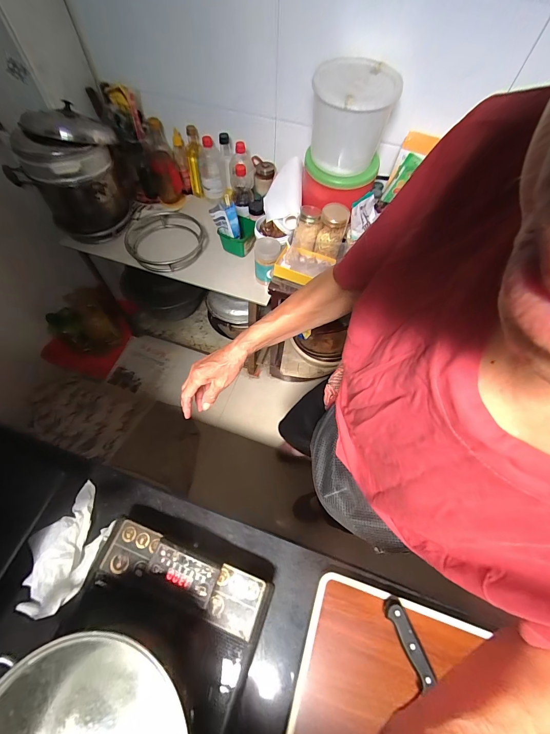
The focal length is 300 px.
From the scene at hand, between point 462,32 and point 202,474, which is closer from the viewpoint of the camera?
point 462,32

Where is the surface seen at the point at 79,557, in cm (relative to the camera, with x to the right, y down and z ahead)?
(-33.9, 33.0, 52.1)

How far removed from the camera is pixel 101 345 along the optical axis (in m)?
1.505

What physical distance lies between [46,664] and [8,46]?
4.386 feet

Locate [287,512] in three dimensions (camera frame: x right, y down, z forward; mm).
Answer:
(59, 679, 1401)

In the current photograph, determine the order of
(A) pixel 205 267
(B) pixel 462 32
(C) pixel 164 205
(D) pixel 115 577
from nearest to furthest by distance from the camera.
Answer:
1. (D) pixel 115 577
2. (B) pixel 462 32
3. (A) pixel 205 267
4. (C) pixel 164 205

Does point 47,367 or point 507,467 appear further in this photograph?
point 47,367

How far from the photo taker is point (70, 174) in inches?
32.75

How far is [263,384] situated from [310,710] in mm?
1128

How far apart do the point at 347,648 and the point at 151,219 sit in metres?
1.272

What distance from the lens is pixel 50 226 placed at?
1188 millimetres

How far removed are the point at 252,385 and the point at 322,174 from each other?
0.921 metres

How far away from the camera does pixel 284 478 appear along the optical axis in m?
1.466

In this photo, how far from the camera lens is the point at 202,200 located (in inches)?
47.73

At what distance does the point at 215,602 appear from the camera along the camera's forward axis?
0.455m

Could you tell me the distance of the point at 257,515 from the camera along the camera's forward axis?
136.5 cm

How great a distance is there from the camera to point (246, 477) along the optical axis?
1426 millimetres

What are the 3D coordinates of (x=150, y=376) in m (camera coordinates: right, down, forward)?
(-0.611, 0.047, 1.475)

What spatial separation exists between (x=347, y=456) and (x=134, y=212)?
3.623 ft

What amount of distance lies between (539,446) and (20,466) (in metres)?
0.753

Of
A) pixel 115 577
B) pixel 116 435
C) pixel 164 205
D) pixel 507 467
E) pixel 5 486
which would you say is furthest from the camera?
pixel 116 435

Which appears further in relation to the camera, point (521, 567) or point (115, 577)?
point (115, 577)

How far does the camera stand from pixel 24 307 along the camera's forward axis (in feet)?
4.359
